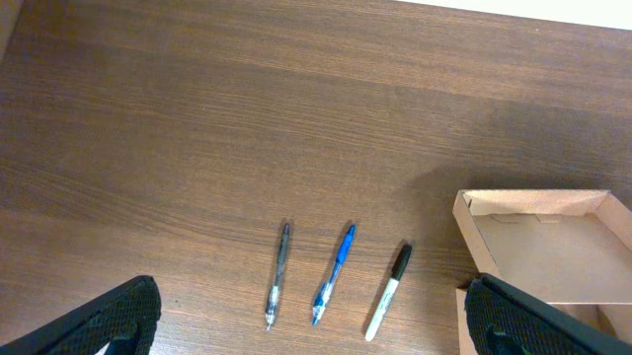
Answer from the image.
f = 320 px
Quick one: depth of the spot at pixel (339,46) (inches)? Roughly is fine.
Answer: Roughly 20 in from the viewpoint.
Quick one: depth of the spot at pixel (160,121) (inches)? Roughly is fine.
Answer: Roughly 19 in from the viewpoint.
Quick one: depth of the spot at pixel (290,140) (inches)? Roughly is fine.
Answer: Roughly 19 in from the viewpoint.
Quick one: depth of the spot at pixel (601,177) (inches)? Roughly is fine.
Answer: Roughly 18 in from the viewpoint.
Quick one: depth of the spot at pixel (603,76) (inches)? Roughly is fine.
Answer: Roughly 19 in from the viewpoint.
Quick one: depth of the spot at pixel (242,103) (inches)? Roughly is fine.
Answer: Roughly 19 in from the viewpoint.
